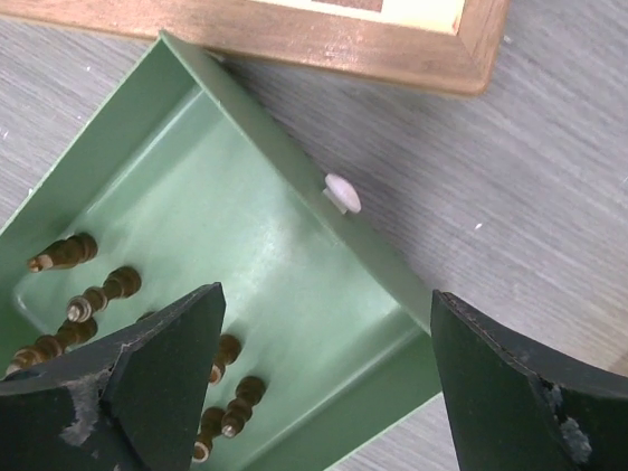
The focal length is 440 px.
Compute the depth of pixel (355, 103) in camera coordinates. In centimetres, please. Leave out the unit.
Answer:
22
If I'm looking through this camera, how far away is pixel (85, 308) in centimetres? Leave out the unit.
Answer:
22
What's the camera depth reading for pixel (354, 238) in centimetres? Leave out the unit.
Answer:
18
